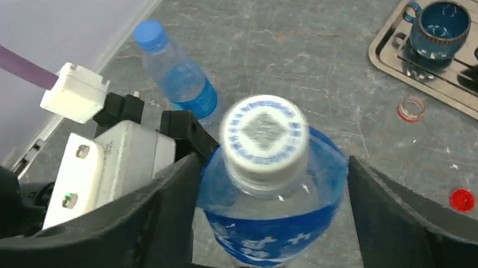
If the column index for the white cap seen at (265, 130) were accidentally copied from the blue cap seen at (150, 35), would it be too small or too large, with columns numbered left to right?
Too small.

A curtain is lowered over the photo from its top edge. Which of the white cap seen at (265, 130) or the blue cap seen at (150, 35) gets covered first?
The blue cap.

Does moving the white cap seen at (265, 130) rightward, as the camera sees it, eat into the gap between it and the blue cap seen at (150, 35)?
No.

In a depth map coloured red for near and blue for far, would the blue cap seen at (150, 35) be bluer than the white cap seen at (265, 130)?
Yes.

